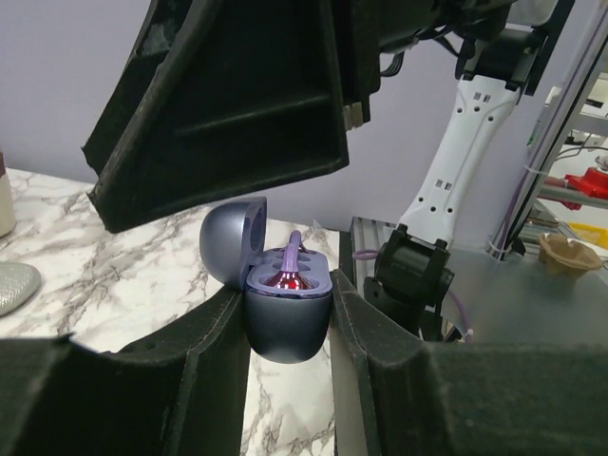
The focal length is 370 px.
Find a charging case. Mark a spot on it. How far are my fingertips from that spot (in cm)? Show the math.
Where the fingertips would meet: pixel (290, 279), depth ≈ 14.9 cm
Charging case: pixel (286, 320), depth ≈ 10.7 cm
Forward = object depth - fingertip depth = 10.7 - 14.9 = -4.2 cm
Right of the fingertips ≈ 0.1 cm
Down from the fingertips ≈ 0.7 cm
Straight-line distance = sqrt(forward^2 + right^2 + down^2) = sqrt((-4.2)^2 + 0.1^2 + 0.7^2) = 4.3 cm
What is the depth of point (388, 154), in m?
0.703
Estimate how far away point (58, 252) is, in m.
0.532
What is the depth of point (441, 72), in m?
0.626
